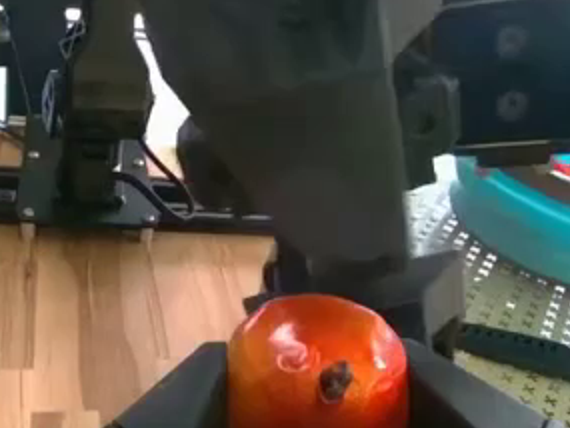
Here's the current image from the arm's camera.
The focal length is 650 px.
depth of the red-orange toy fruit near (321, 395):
84 mm
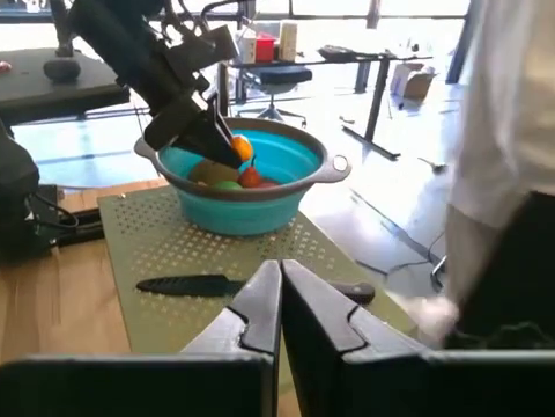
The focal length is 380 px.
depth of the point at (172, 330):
301 mm
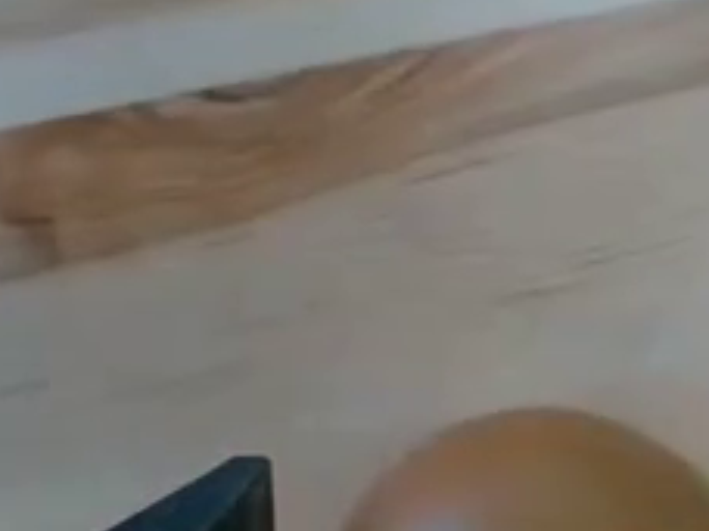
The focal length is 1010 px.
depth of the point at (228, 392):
116 mm
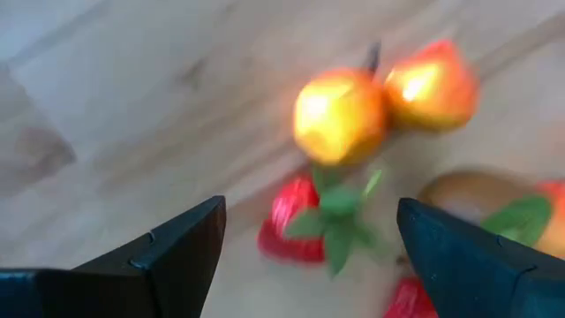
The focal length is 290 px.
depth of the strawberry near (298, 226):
94 mm
